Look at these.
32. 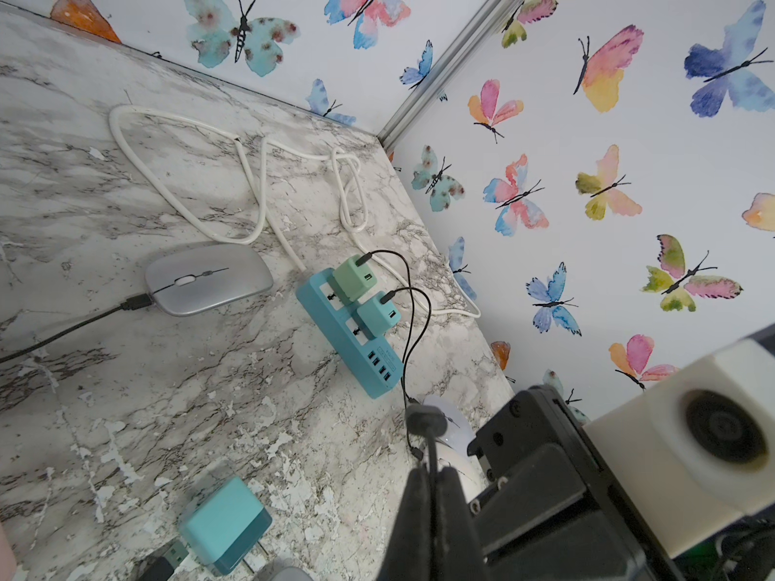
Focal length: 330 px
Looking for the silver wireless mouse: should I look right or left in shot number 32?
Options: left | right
left
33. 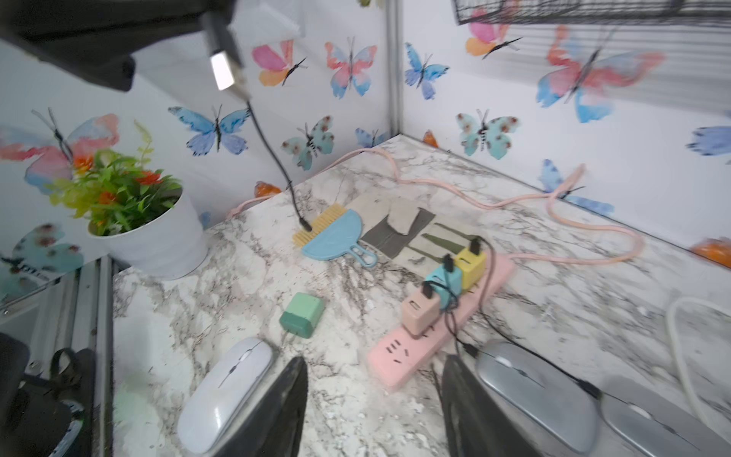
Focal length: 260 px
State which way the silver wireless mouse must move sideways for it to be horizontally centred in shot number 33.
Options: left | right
left
